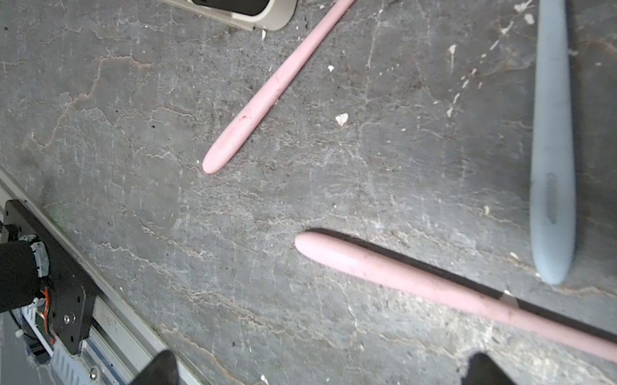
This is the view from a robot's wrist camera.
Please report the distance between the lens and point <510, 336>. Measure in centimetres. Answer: 16.9 centimetres
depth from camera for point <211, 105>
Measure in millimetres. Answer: 266 millimetres
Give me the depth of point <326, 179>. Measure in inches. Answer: 8.5 inches
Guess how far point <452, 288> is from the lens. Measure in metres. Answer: 0.175 metres
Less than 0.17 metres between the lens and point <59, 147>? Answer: no
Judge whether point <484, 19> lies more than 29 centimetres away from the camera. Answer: no
